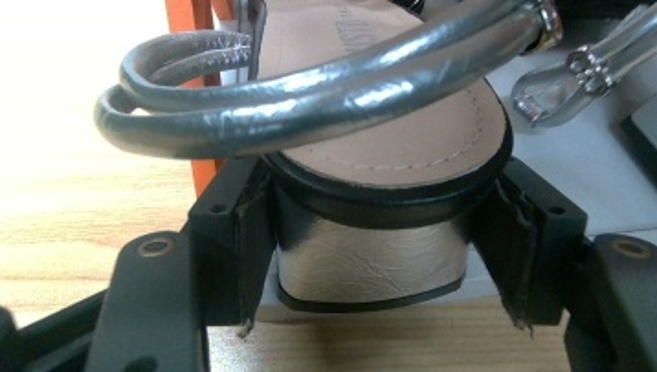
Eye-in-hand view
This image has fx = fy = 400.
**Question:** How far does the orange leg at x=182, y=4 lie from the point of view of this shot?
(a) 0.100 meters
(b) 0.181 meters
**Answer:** a

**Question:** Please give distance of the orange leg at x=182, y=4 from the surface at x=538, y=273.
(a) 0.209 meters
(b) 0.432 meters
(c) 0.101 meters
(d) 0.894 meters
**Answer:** c

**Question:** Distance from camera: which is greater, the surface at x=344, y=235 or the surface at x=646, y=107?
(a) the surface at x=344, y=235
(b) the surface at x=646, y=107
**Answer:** b

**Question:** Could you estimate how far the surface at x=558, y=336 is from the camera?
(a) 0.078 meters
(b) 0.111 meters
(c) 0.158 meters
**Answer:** b

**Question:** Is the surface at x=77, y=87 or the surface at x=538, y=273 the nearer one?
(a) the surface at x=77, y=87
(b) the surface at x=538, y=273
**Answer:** b

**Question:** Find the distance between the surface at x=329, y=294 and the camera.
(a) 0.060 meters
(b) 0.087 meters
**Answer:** b

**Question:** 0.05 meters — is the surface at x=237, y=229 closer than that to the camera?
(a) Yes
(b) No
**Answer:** b

